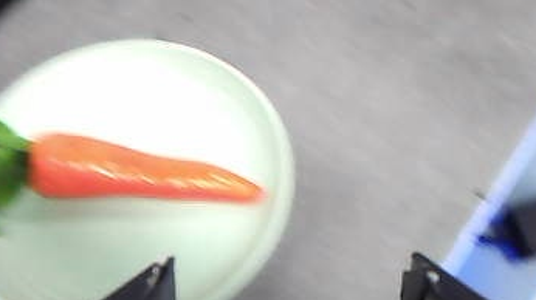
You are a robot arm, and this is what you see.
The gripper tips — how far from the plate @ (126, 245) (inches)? 12.5 in.
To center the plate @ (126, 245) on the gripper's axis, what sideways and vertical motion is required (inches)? Left 4.0 in and down 5.6 in.
